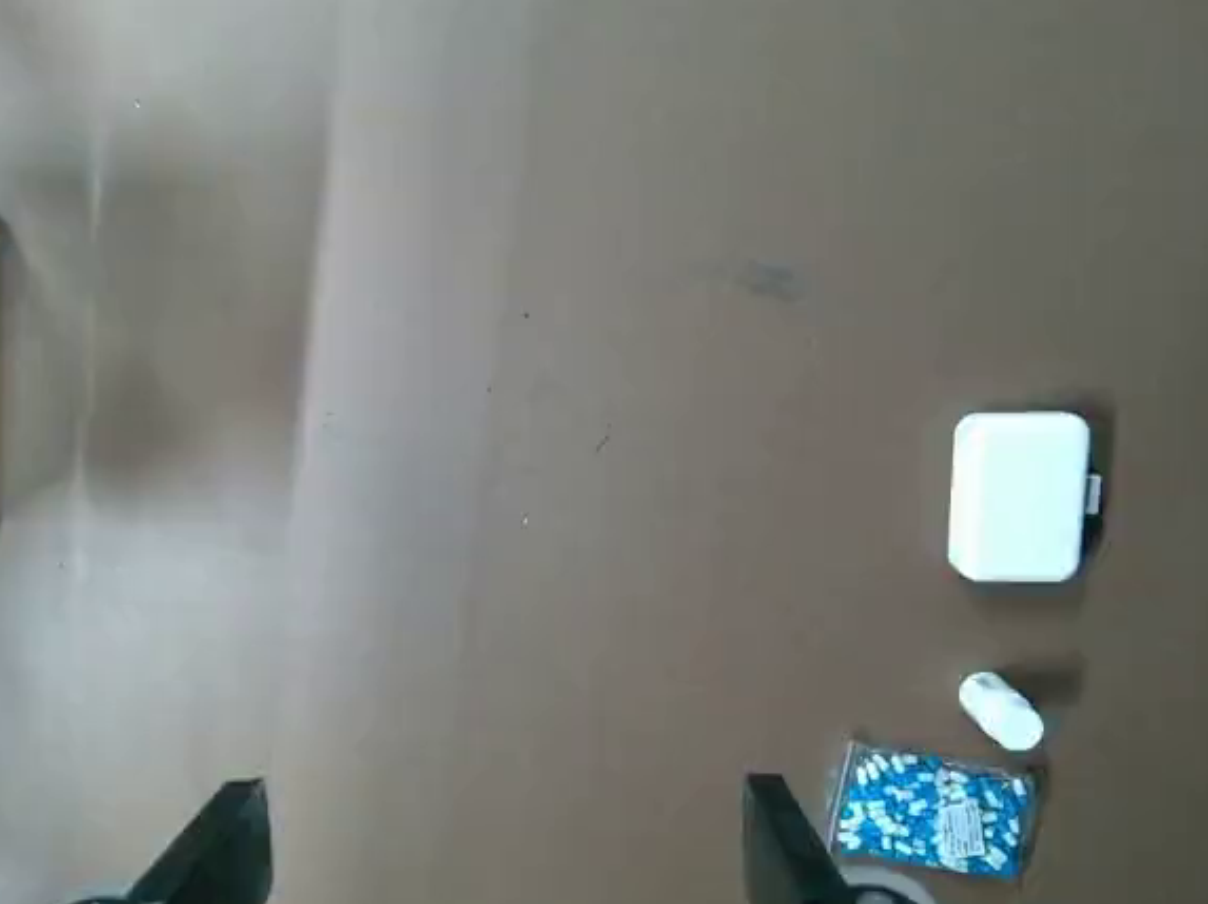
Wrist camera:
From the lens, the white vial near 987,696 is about 54.1 centimeters away.
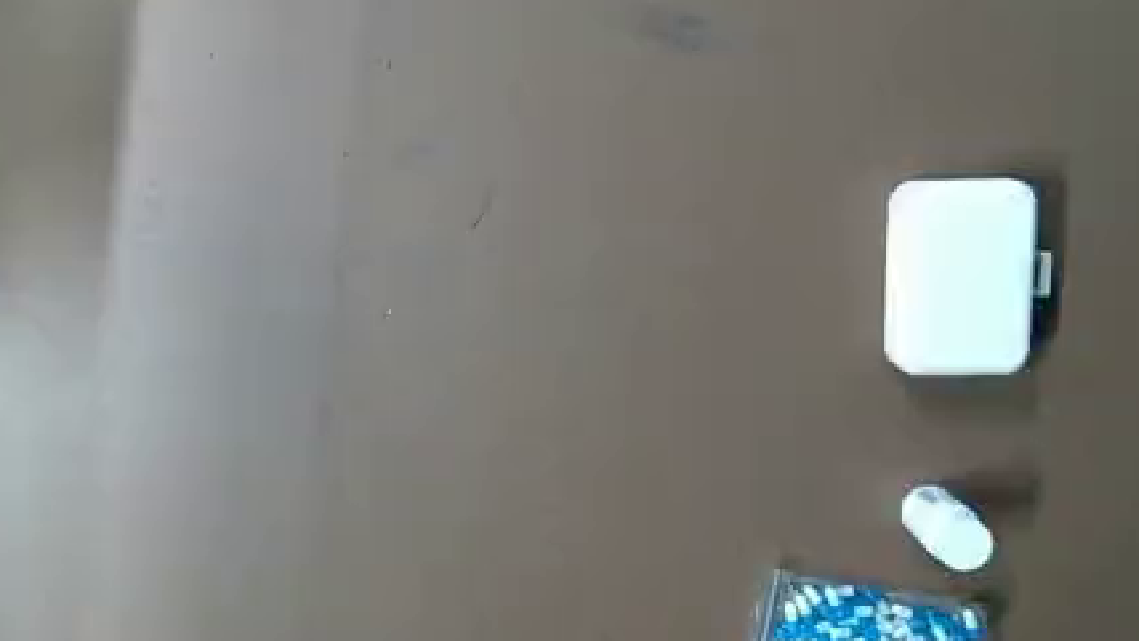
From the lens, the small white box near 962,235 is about 55.8 centimeters away.
